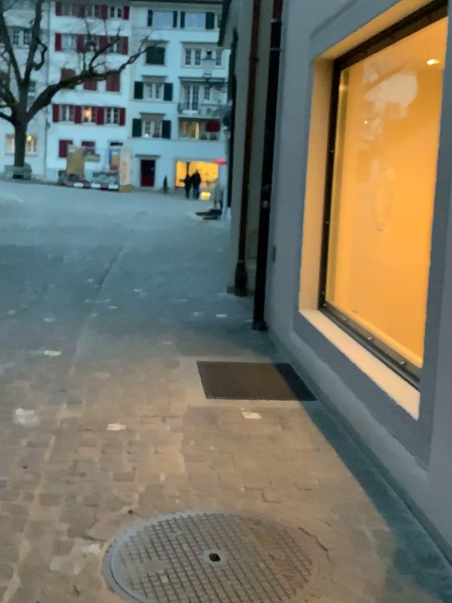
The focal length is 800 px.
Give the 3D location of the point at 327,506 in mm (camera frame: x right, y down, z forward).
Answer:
(389, 782, 3148)

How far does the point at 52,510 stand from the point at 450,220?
5.81 feet

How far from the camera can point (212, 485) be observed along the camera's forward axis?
10.9 ft

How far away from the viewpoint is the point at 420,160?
3.73 m

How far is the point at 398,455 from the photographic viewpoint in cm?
325

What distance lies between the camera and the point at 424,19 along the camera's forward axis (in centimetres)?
337

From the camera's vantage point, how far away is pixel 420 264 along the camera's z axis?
3.81m

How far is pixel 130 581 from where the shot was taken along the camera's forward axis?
2.55 metres

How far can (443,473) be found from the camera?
2.78 metres

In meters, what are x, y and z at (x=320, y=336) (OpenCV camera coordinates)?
(0.54, 0.19, 4.64)

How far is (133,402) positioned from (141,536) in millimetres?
1573

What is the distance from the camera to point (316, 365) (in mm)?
4633

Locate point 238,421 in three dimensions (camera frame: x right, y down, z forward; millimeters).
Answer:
(63, 608, 4152)

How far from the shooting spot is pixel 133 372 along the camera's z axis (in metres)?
4.95
